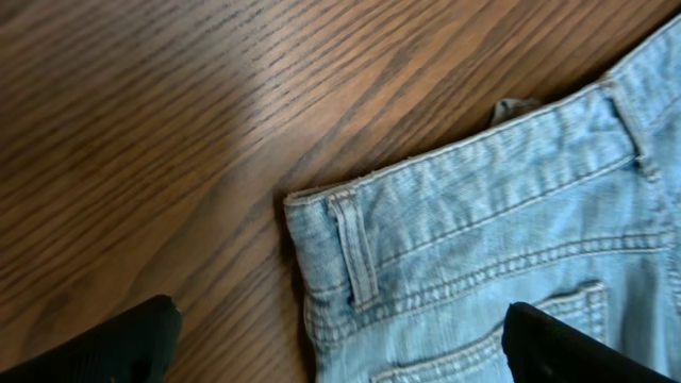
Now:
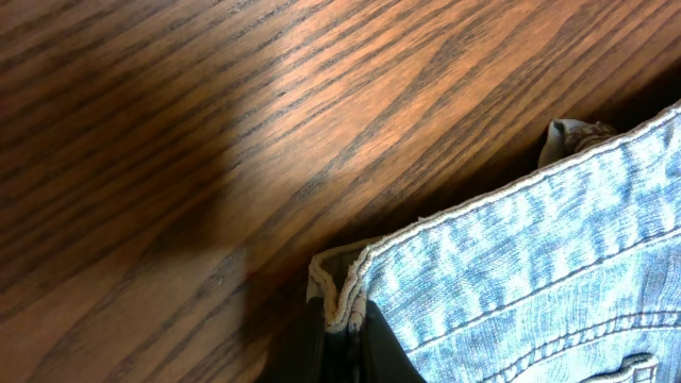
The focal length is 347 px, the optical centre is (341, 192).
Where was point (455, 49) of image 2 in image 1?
[405, 57]
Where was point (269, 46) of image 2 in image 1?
[277, 63]
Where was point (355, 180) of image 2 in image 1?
[341, 150]
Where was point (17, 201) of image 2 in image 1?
[132, 163]
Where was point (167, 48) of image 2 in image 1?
[217, 67]
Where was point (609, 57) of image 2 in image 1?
[530, 56]
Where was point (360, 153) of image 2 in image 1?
[343, 131]
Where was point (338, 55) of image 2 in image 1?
[323, 66]
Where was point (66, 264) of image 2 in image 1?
[156, 205]
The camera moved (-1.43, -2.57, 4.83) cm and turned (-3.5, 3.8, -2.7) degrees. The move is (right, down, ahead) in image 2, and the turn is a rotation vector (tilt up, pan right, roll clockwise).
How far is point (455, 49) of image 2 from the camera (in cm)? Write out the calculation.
In image 1: (405, 57)
Lens distortion: small
Corrected for the turn = (405, 57) rotated by (3.5, -3.8, 2.7) degrees = (390, 36)
Parallax in x = 390 - 455 = -65 px
Pixels from centre = 390 - 341 = 49 px
Depth = (focal length * move right - pixels from centre * move ahead) / parallax = (347 * (-1.43) - 49 * 4.83) / (-65) = (-496.21 - 236.67) / (-65) = -732.88 / (-65) = 11.3 cm
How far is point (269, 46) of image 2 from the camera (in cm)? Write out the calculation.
In image 1: (277, 63)
Lens distortion: small
Corrected for the turn = (277, 63) rotated by (3.5, -3.8, 2.7) degrees = (258, 33)
Parallax in y = 33 - 46 = -13 px
Pixels from centre = 33 - 192 = -159 px
Depth = (focal length * move down - pixels from centre * move ahead) / parallax = (347 * (-2.57) - (-159) * 4.83) / (-13) = (-891.79 - (-767.97)) / (-13) = -123.82 / (-13) = 9.5 cm
